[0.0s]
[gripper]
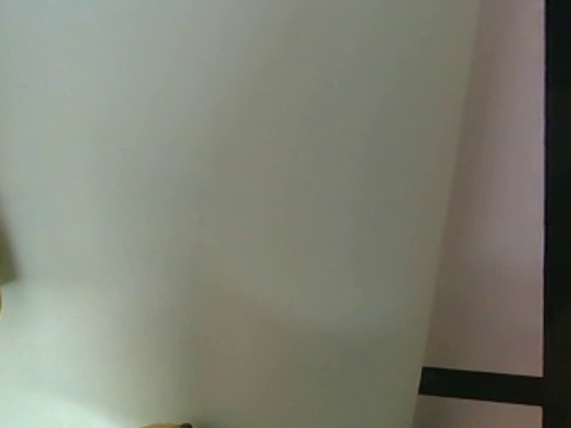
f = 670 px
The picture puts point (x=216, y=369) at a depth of 0.08 m.
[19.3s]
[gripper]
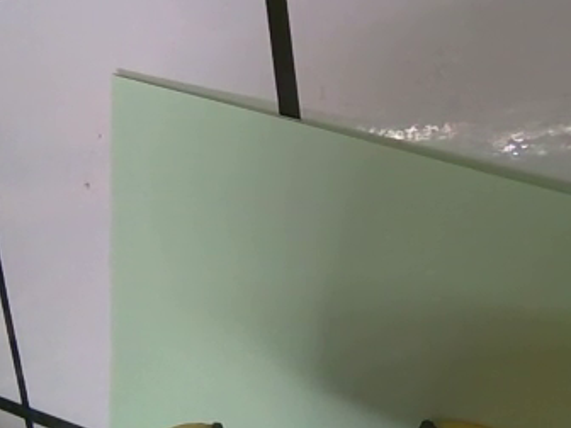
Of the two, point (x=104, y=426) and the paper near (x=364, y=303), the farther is point (x=104, y=426).
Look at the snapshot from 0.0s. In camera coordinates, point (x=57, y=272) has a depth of 0.09 m.
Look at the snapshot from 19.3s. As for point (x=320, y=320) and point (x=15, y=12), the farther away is point (x=15, y=12).
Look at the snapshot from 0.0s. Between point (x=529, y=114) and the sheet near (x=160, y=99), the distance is 0.04 m.
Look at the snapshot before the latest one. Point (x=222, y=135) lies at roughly 0.07 m from the camera.
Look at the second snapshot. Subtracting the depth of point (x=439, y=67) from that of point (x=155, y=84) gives 0.03 m.
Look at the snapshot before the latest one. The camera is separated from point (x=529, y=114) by 0.06 m.
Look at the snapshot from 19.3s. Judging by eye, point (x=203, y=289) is 0.12 m from the camera.
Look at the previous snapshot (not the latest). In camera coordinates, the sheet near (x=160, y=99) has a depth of 0.07 m.
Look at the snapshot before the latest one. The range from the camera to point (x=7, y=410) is 0.11 m.
